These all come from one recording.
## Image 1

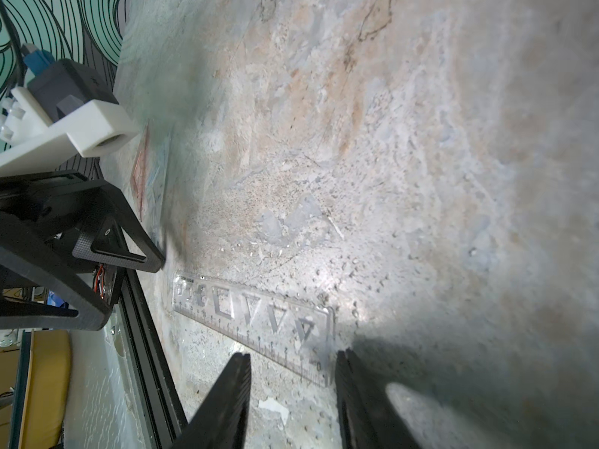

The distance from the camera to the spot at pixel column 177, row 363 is nineteen centimetres.
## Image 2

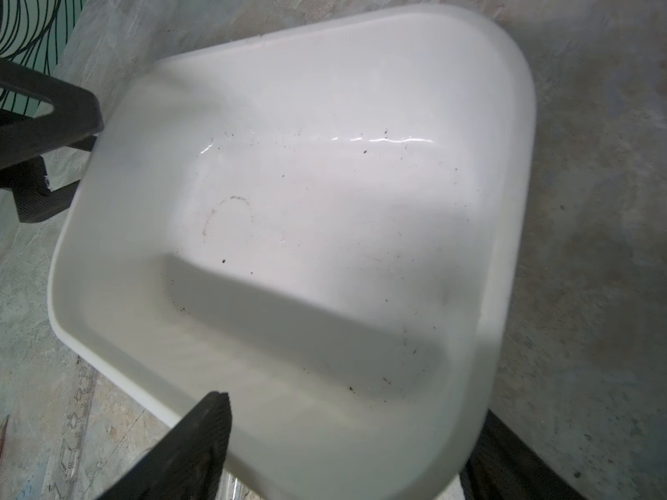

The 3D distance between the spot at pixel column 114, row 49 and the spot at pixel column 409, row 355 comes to fifty-one centimetres.
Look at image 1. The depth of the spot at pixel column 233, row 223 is fifteen centimetres.
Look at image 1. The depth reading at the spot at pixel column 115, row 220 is twenty-three centimetres.
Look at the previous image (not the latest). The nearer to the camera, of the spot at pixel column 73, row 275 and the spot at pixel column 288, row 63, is the spot at pixel column 288, row 63.
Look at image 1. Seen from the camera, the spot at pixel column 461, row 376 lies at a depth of seven centimetres.
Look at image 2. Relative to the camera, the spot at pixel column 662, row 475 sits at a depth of ten centimetres.
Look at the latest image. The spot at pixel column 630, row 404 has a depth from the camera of ten centimetres.
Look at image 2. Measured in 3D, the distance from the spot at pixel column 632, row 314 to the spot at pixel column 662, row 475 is five centimetres.
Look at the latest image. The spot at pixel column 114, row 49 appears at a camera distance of thirty-seven centimetres.
